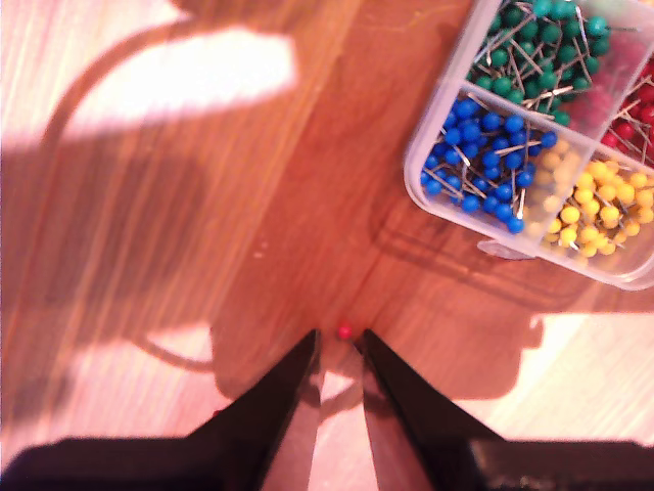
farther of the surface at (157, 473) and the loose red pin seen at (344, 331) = The loose red pin seen at (344, 331).
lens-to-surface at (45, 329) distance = 13 cm.
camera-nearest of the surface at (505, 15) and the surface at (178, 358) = The surface at (505, 15).
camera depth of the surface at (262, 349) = 13 cm.
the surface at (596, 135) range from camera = 10 cm.
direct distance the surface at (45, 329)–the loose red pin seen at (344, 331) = 8 cm.
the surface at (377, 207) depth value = 12 cm.
